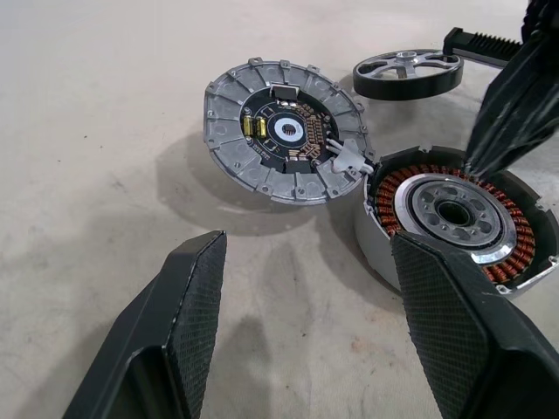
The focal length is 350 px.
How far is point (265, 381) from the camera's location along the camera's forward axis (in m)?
0.126

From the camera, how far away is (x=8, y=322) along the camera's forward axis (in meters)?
0.135

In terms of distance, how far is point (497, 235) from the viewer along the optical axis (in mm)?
149

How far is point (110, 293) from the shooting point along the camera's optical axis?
14.4 centimetres

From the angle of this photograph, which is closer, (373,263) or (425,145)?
(373,263)

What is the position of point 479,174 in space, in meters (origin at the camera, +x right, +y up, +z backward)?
(0.083, 0.016, -0.142)

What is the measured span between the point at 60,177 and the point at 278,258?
12.8 centimetres

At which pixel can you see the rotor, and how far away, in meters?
[407,72], 0.236 meters

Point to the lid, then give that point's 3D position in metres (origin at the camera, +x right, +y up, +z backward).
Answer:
(285, 130), at (0.002, 0.039, -0.165)

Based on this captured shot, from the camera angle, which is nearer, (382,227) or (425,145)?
(382,227)

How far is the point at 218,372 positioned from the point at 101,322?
52 mm

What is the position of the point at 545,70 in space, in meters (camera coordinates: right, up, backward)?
(0.109, 0.058, -0.140)

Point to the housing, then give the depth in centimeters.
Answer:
(453, 223), 15.4 centimeters

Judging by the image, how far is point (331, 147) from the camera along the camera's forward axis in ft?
0.540

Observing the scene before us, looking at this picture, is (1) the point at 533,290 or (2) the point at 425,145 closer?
(1) the point at 533,290

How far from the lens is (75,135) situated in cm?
20.8

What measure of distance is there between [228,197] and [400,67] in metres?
0.160

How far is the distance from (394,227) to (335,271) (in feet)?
0.107

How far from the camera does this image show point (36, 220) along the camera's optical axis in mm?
167

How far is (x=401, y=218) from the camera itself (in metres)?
0.152
